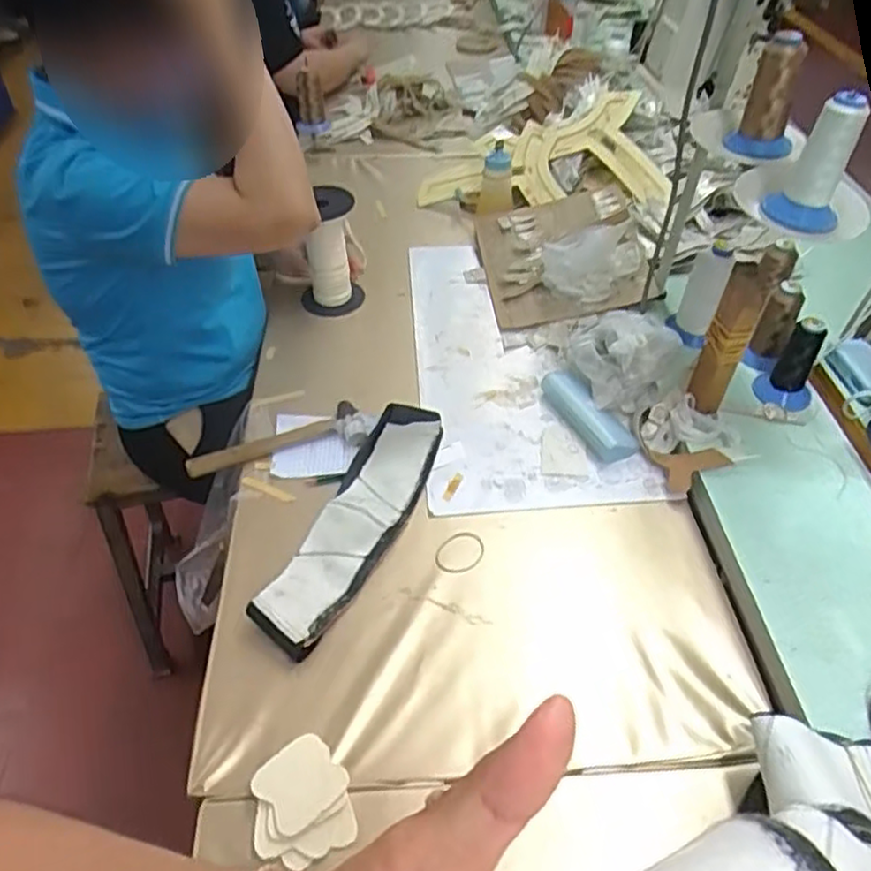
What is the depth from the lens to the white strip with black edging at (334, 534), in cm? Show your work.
Opposite edges: (434, 411), (273, 640)
Physical span parallel to the image plane ≈ 30.9 cm
Apparent span = √((434 − 273)² + (640 − 411)²) = 280 px
Focal length ≈ 710 px
Distance from the camera = focal length × physical span ÷ apparent span = 710 × 30.9 ÷ 280 = 78.4 cm
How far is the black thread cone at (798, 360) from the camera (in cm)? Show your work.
Opposite edges: (815, 317), (781, 391)
Physical span parallel to the image plane ≈ 9.9 cm
Apparent span = √((815 − 781)² + (391 − 317)²) = 81 px
Distance from the camera = focal length × physical span ÷ apparent span = 710 × 9.9 ÷ 81 = 86.8 cm
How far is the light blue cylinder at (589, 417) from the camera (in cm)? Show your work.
Opposite edges: (548, 372), (625, 458)
Physical span parallel to the image plane ≈ 14.8 cm
Apparent span = √((625 − 548)² + (458 − 372)²) = 115 px
Distance from the camera = focal length × physical span ÷ apparent span = 710 × 14.8 ÷ 115 = 91.4 cm
